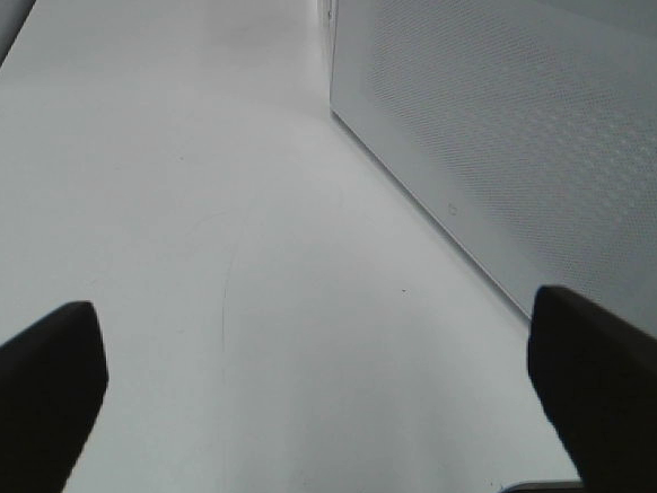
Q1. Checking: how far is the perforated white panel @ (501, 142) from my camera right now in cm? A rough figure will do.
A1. 36 cm

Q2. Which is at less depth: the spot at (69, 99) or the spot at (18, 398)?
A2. the spot at (18, 398)

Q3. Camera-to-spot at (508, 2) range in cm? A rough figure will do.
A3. 31 cm

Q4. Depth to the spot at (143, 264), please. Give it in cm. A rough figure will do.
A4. 42 cm

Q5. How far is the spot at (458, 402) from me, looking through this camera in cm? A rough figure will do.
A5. 37 cm

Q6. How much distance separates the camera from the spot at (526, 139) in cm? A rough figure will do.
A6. 34 cm

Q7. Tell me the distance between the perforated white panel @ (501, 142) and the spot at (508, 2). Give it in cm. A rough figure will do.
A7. 8 cm

